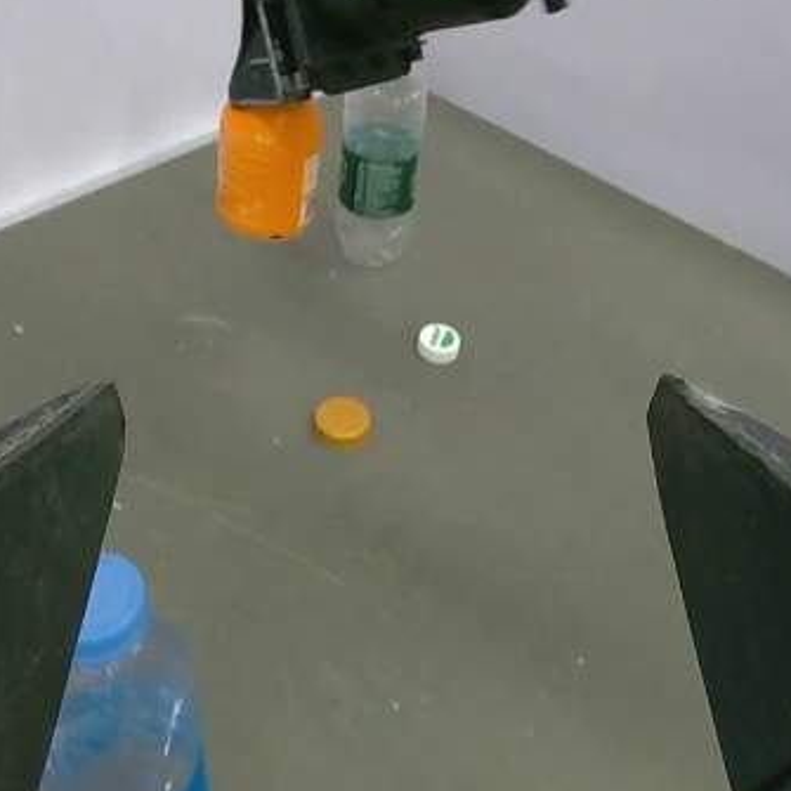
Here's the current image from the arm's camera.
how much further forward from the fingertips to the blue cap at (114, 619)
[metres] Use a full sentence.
The axial distance from the jaws to the blue cap at (114, 619) is 0.022 m.
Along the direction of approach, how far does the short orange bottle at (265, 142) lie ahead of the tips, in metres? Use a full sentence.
The short orange bottle at (265, 142) lies ahead of the gripper tips, along the gripper axis, by 0.331 m.
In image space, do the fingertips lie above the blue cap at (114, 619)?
Yes.
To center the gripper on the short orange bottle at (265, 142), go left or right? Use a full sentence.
Aligning the TCP with the short orange bottle at (265, 142) requires a shift to the left.
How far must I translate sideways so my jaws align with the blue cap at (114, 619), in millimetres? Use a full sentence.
The horizontal offset in the image from the tool tip to the blue cap at (114, 619) is 83 mm to the left.
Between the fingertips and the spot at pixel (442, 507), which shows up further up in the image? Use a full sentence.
The fingertips are further up in the image.
